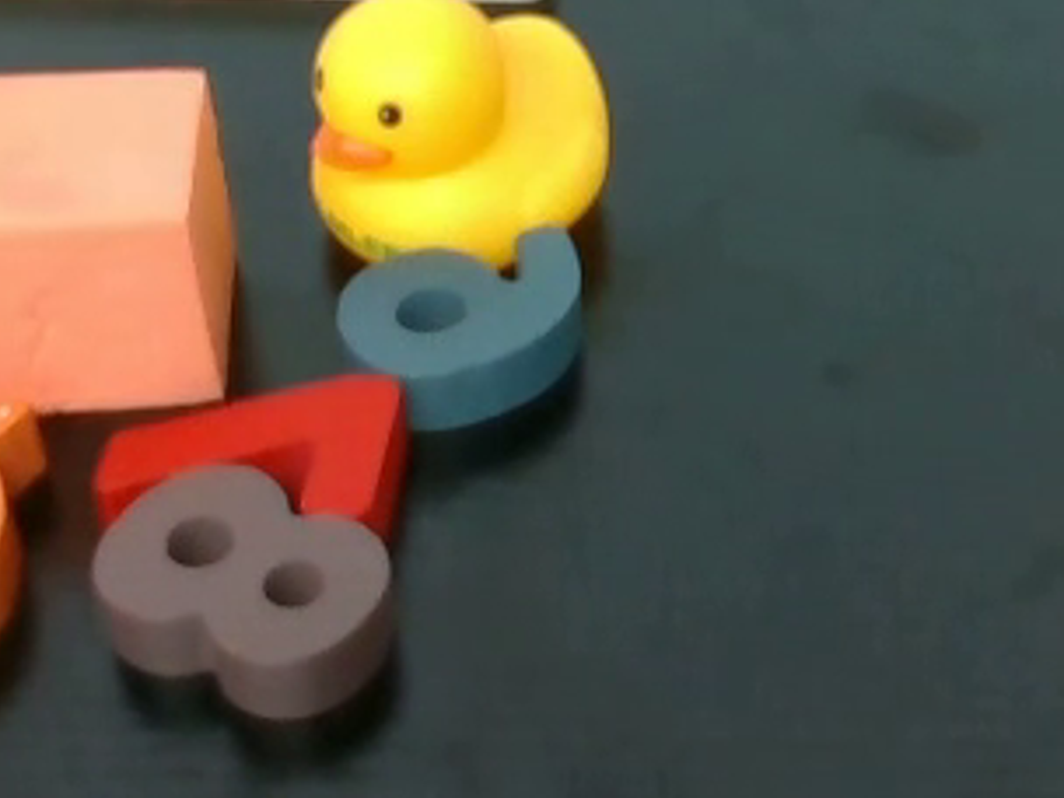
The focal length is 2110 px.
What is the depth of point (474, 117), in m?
0.30
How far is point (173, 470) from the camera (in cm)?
27.3
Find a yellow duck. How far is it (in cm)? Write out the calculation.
Pixel: (460, 120)
Endpoints: (320, 127), (607, 127)
Span in pixels = 607 - 320 = 287 px
True span ≈ 4.3 cm
Distance from the camera = focal length * true span / span in pixels = 2110 * 4.3 / 287 = 31.6 cm
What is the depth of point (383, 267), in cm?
29.9
